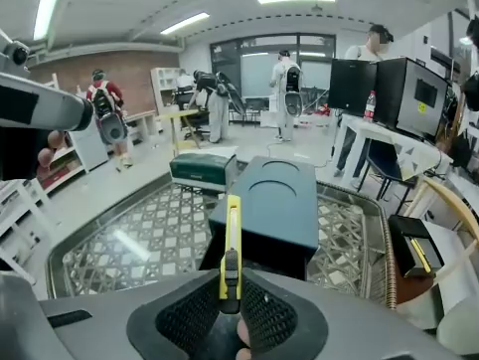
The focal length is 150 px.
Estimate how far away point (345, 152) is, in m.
1.370
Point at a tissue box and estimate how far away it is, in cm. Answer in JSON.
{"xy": [202, 170], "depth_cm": 35.0}
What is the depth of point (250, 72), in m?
3.510
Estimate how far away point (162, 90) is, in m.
3.586
